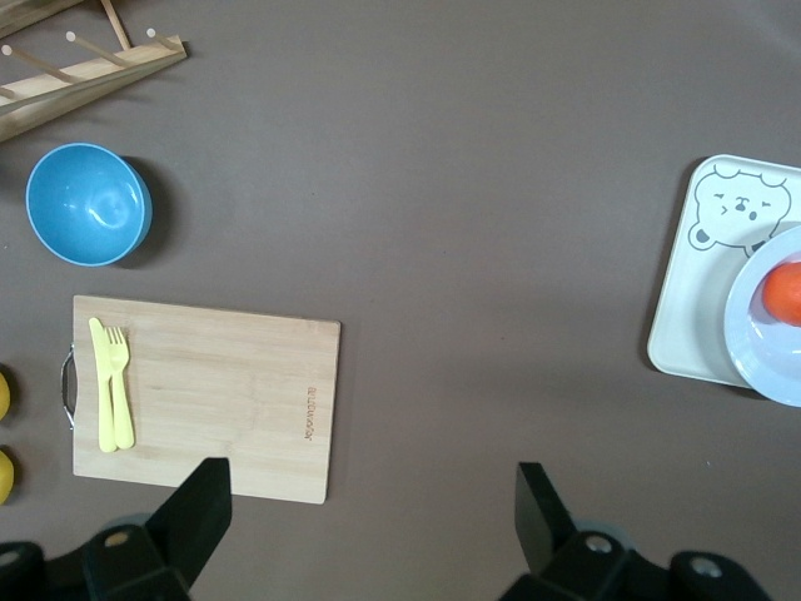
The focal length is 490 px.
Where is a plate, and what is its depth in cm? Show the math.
Location: (764, 344)
Endpoints: (762, 247), (762, 393)
Span in the image = 393 - 247 = 146 px
True span ≈ 18.0 cm
Distance = focal length · true span / span in the image = 490 · 18.0 / 146 = 60.4 cm
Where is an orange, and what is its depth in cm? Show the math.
Location: (782, 282)
Endpoints: (781, 264), (781, 321)
Span in the image = 321 - 264 = 57 px
True span ≈ 6.6 cm
Distance = focal length · true span / span in the image = 490 · 6.6 / 57 = 56.7 cm
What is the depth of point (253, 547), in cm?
64.5
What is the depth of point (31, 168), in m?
0.584
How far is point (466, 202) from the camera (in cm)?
58.1
